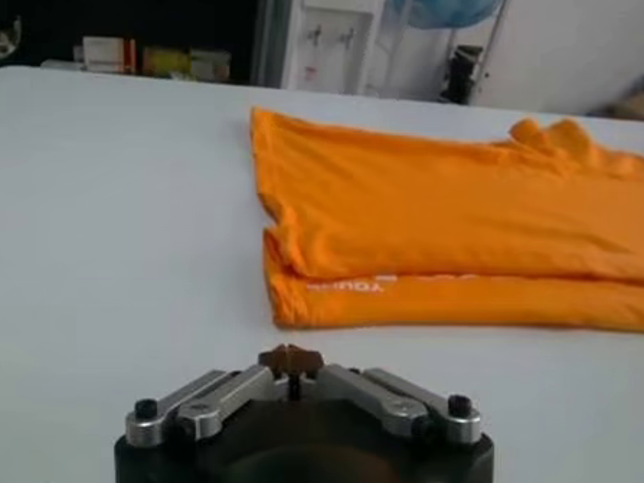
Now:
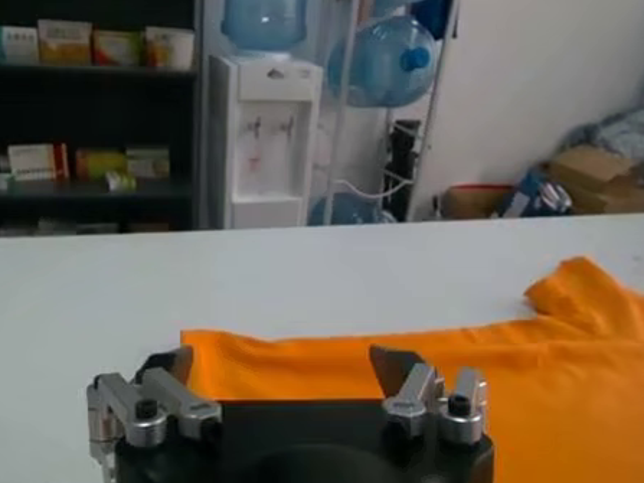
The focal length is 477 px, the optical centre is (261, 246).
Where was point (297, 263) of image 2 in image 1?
[337, 115]
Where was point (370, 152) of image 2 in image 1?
[427, 78]
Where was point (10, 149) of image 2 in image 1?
[85, 39]
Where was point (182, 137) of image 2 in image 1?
[243, 44]
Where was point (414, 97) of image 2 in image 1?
[479, 17]
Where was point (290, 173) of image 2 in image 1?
[344, 86]
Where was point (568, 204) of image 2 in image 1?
hidden
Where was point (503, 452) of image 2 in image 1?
[469, 226]
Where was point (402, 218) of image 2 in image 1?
hidden
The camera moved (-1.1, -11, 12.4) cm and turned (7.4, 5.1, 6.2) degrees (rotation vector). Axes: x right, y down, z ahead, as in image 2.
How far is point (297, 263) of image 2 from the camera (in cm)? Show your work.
Match in image 1: (337, 115)
Lens distortion: small
Corrected for the turn = (337, 115) rotated by (-7.4, -5.1, -6.2) degrees = (282, 175)
Shift in y = 175 - 263 = -88 px
Pixels from centre = 175 - 246 = -71 px
Depth = (focal length × move down - pixels from centre × move ahead) / shift = (477 × (-11) - (-71) × 12.4) / (-88) = (-5247 - (-880.4)) / (-88) = -4366.6 / (-88) = 49.6 cm
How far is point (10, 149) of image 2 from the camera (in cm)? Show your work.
Match in image 1: (85, 39)
Lens distortion: small
Corrected for the turn = (85, 39) rotated by (-7.4, -5.1, -6.2) degrees = (26, 124)
Shift in y = 124 - 149 = -25 px
Pixels from centre = 124 - 246 = -122 px
Depth = (focal length × move down - pixels from centre × move ahead) / shift = (477 × (-11) - (-122) × 12.4) / (-25) = (-5247 - (-1512.8)) / (-25) = -3734.2 / (-25) = 149.4 cm
